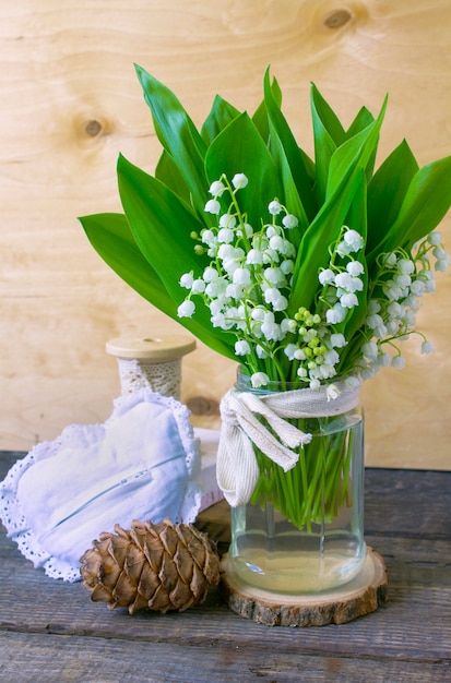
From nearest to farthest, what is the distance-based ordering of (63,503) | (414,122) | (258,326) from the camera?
(258,326) < (63,503) < (414,122)

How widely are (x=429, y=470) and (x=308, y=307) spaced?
0.52 meters

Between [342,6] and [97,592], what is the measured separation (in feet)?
2.33

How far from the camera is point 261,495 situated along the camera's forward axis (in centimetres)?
59

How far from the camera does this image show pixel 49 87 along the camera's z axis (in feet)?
3.23

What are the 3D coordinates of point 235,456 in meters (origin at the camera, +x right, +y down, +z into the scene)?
(0.01, 0.09, 0.58)

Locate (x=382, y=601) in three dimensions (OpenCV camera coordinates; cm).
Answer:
(12, 20, 60)

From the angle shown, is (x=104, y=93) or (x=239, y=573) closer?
(x=239, y=573)

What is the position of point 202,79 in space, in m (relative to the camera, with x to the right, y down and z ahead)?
(-0.03, -0.33, 0.94)

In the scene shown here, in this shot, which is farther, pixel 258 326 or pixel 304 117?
pixel 304 117

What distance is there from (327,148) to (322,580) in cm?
32

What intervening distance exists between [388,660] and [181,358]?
472 millimetres

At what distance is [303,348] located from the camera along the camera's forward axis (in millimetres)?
538

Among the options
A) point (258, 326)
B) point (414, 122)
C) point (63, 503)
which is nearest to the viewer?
point (258, 326)

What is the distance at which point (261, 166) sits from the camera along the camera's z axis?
0.52 meters

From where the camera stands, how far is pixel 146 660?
0.53 m

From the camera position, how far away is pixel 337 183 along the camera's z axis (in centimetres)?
48

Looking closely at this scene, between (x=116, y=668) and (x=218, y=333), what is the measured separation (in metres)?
0.25

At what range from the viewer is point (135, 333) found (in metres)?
1.02

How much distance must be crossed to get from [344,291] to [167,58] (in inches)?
22.4

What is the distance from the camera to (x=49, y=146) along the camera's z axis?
3.27ft

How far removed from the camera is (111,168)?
979mm

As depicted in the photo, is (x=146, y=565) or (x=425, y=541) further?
(x=425, y=541)
